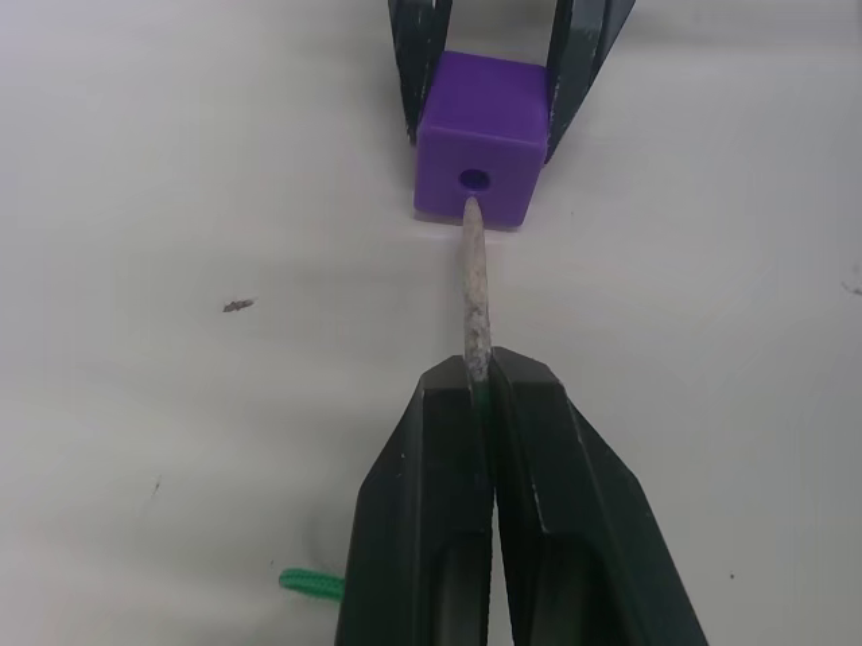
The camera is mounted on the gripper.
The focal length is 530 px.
Let's figure out how wide the purple block is. Answer in cm. A rough figure will do. Write numbers in words.

Three centimetres.

